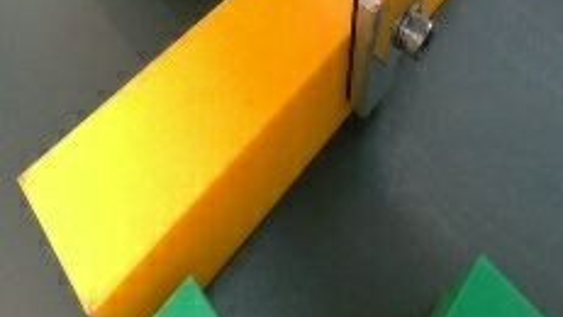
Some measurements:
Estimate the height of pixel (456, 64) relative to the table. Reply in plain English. Measured up from the table, pixel (456, 64) is at 0 inches.
